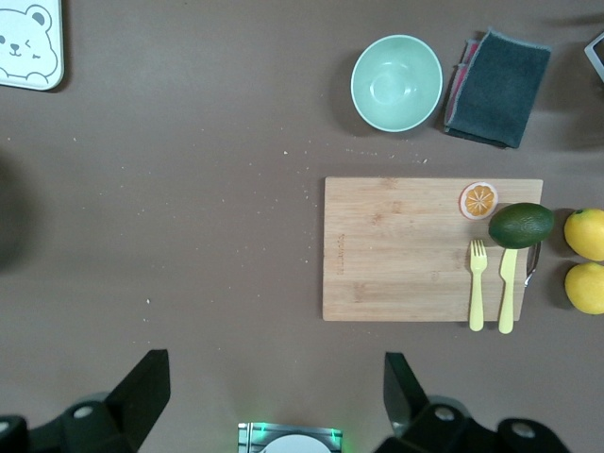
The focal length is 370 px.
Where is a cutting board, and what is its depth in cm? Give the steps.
Location: (429, 247)
Opposite edges: (431, 321), (433, 178)
Size in the image = √((433 - 431)² + (321 - 178)²) = 143 px
Actual size ≈ 23.7 cm
Depth = focal length × actual size / size in the image = 370 × 23.7 / 143 = 61.3 cm
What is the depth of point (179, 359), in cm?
64.1
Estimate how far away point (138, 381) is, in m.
0.123
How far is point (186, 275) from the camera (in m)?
0.601
